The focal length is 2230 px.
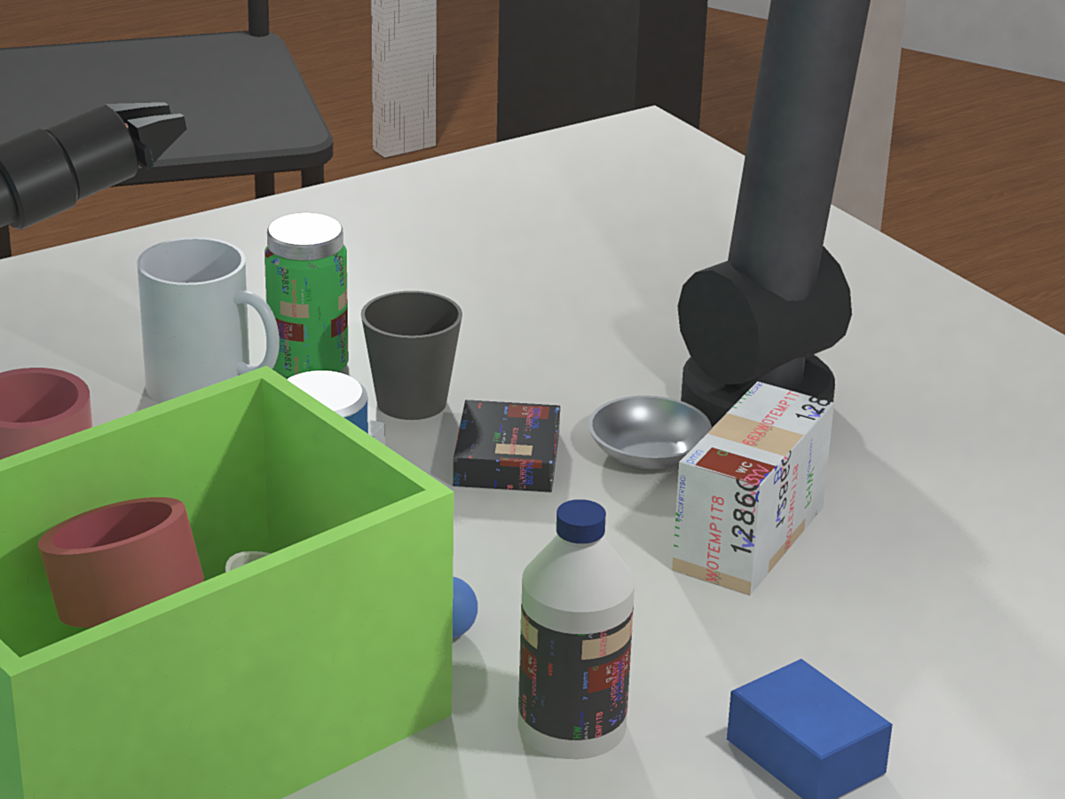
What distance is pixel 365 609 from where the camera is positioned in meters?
1.343

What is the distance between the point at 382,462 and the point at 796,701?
11.74 inches

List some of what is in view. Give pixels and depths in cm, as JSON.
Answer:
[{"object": "bowl", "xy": [648, 430], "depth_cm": 174.9}]

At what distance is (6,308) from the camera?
75.21 inches

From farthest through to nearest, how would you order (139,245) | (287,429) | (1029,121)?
(1029,121), (139,245), (287,429)

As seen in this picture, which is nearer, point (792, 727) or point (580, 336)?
point (792, 727)

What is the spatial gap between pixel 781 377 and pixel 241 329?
42.6 centimetres

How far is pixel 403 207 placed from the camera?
211.0 cm

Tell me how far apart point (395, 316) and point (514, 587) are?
310 millimetres

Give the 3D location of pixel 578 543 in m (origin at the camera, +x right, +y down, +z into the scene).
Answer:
(0.028, 0.087, 1.346)

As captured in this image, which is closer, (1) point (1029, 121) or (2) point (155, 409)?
(2) point (155, 409)

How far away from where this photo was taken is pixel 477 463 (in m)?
1.667

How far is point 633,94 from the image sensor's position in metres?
3.419

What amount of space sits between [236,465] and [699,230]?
72.2cm

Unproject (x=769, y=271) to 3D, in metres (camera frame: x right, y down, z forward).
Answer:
(0.180, -0.097, 1.687)

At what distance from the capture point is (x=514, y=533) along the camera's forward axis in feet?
5.334

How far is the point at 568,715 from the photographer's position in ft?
4.543

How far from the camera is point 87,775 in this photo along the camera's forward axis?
4.091 ft
